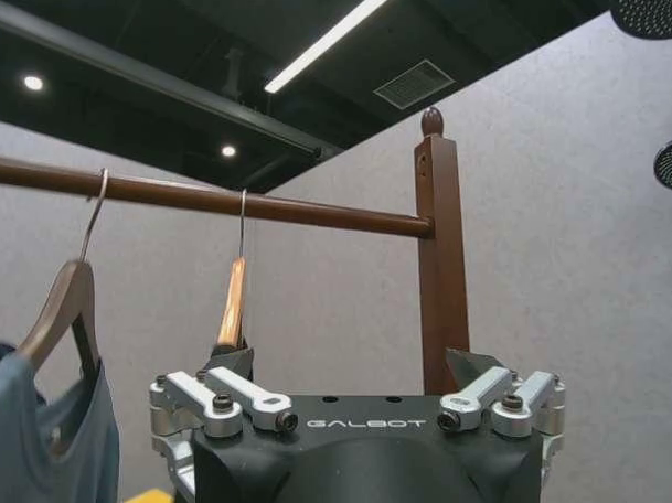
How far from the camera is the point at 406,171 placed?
5.251 ft

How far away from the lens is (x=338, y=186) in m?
1.904

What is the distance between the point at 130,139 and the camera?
5183mm

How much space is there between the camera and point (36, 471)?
27.2 centimetres

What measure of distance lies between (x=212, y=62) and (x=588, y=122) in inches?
154.19

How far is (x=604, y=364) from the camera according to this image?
3.307 ft

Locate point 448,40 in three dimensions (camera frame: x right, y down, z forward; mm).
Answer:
(872, -1640, 3364)

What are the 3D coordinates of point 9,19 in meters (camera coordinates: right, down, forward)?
(-2.221, -1.581, 2.918)

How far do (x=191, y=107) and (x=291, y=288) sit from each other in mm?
3307

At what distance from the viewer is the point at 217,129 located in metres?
4.996

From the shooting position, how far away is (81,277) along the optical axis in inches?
13.38

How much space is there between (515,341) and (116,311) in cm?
165.5

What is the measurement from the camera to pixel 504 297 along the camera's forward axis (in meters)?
1.231

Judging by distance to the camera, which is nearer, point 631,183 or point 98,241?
point 631,183

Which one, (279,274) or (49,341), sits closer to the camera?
(49,341)

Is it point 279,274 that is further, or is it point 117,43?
point 117,43

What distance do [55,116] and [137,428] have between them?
424.0cm
